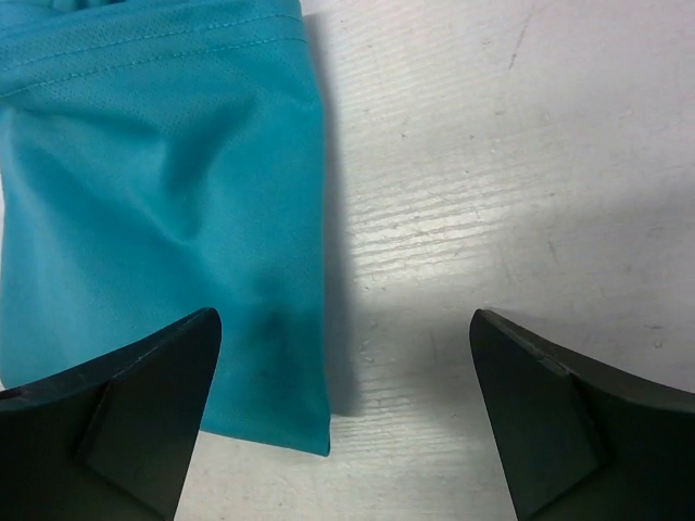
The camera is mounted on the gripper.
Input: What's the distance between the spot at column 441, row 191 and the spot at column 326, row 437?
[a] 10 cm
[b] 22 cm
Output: a
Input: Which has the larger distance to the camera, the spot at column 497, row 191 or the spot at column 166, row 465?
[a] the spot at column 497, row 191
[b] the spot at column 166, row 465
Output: a
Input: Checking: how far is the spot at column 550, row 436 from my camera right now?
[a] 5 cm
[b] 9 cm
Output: b
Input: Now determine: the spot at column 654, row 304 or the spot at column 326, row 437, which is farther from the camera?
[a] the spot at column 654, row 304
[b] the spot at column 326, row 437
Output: b
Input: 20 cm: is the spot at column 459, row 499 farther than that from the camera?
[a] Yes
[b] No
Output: b
